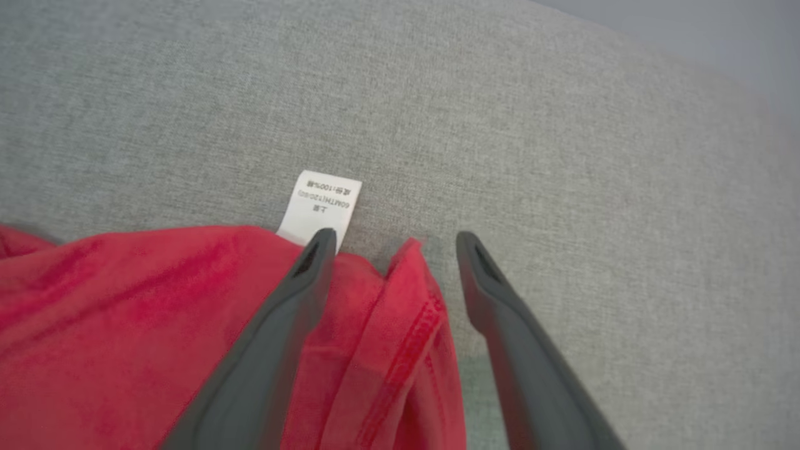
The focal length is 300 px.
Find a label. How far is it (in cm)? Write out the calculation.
Position in the image: (322, 202)
Edges: (289, 200), (351, 219)
Size in pixels = sqrt((351 - 289)^2 + (219 - 200)^2) = 65 px
True size: about 2.5 cm
Depth = focal length * true size / size in pixels = 300 * 2.5 / 65 = 11.5 cm
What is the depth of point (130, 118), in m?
0.114
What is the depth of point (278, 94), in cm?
12.7
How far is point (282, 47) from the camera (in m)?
0.133
